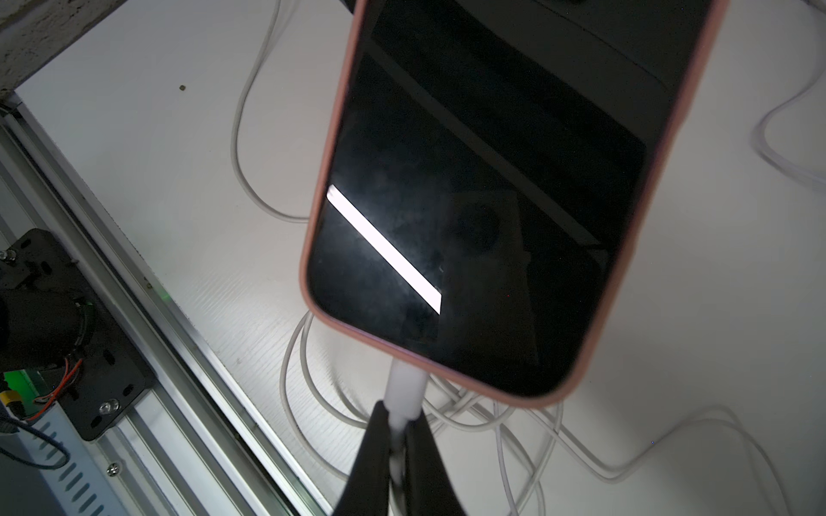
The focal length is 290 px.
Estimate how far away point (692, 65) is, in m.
0.06
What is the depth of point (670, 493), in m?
0.24
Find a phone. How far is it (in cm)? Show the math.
Pixel: (509, 113)
Opposite edges: (336, 95), (644, 213)
Size in the image = sqrt((644 - 336)**2 + (213 - 95)**2) = 330 px
Actual size ~ 7.8 cm
Distance from the camera = focal length * actual size / size in the image = 290 * 7.8 / 330 = 6.9 cm
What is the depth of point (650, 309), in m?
0.28
